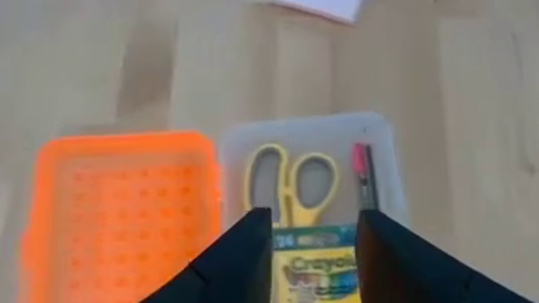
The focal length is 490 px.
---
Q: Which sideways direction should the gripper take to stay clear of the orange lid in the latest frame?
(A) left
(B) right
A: B
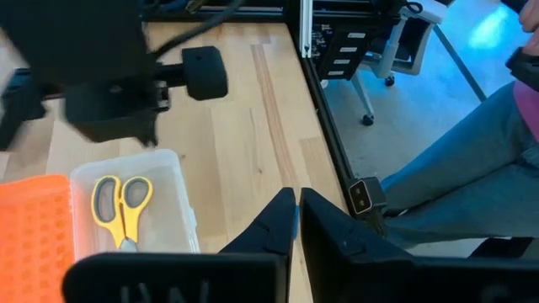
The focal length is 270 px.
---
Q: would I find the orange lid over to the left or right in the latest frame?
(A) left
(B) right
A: A
